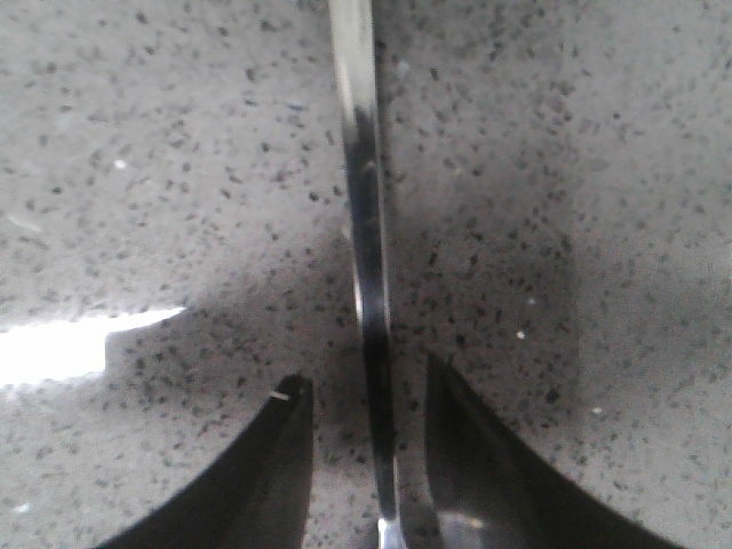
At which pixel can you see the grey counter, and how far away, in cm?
[572,170], 13.2 cm

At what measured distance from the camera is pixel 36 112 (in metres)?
0.118

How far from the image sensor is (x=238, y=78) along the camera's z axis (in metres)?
0.121

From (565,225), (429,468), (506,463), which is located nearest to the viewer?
(506,463)

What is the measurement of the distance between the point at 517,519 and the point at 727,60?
4.76 inches

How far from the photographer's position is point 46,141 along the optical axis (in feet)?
0.390

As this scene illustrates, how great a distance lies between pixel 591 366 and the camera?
5.50 inches

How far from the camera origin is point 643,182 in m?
0.134

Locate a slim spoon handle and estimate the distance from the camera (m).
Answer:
(364, 229), 0.128 m

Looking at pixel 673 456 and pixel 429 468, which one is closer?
pixel 429 468

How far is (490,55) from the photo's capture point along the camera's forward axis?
0.126m

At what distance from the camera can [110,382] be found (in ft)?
0.419

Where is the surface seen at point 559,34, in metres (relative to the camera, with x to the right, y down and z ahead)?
(0.044, -0.051, 0.127)

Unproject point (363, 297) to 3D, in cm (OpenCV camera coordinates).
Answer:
(0.0, 0.9, 13.0)

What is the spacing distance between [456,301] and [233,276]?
2.05 inches

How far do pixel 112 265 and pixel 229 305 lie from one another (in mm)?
26

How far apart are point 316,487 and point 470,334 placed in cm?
5.3

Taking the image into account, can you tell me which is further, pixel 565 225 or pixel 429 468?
pixel 565 225

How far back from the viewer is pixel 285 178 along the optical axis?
4.92 inches
